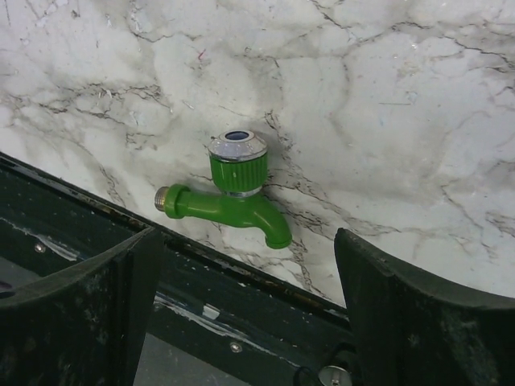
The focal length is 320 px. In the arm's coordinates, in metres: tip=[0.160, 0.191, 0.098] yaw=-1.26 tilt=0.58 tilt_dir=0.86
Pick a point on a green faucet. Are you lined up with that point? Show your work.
Green faucet: at (238, 157)
Where the gripper would land: (291, 179)
Offset right in the picture: about -0.023 m
Offset up in the picture: about 0.025 m
Picture right, in the arm's axes = (cos(yaw), sin(yaw)) = (cos(-1.26), sin(-1.26)) = (0.306, -0.952)
Picture up, in the arm's axes = (-sin(yaw), cos(yaw)) = (0.952, 0.306)
Move = offset right * picture right + offset up * picture up = -0.023 * (0.306, -0.952) + 0.025 * (0.952, 0.306) = (0.017, 0.030) m
Goal = tip + move = (0.160, 0.191) + (0.017, 0.030) = (0.177, 0.221) m
Length of the move = sqrt(0.017^2 + 0.030^2) = 0.034 m
Lined up (within 0.02 m)? 0.034 >= 0.02, so no
